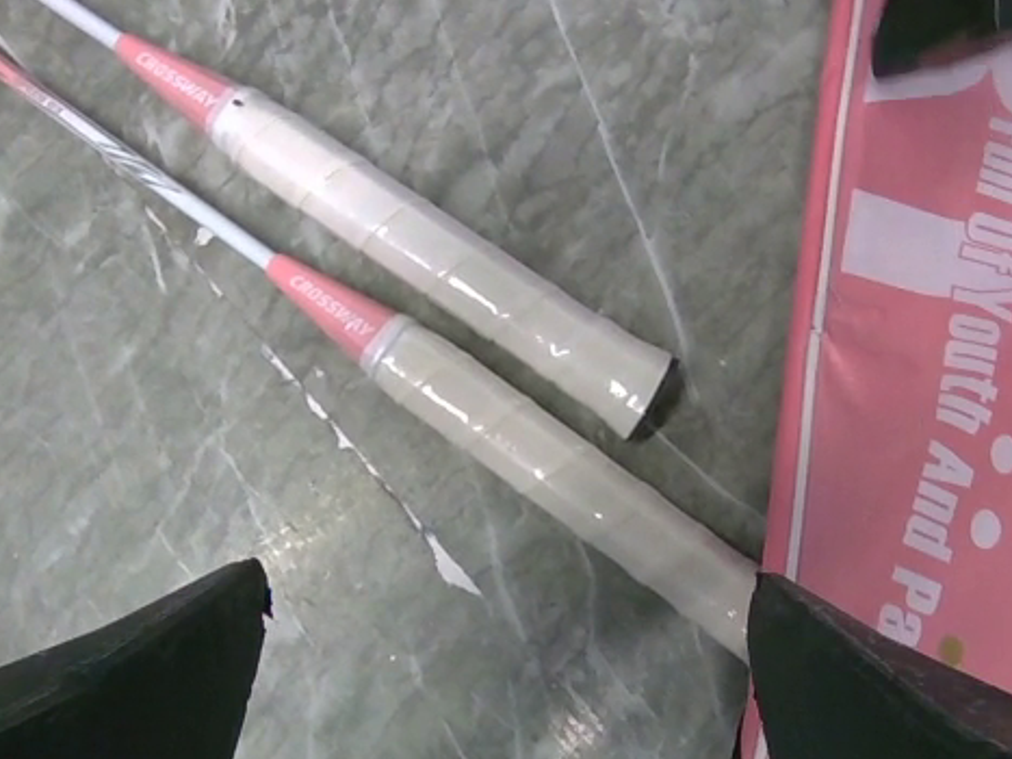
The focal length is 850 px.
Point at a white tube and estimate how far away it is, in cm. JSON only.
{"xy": [620, 515], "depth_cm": 25.9}
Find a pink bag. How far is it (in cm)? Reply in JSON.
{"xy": [1006, 465], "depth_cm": 25.6}
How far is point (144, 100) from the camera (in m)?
0.29
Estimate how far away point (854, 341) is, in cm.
25.3
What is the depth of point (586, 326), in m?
0.26
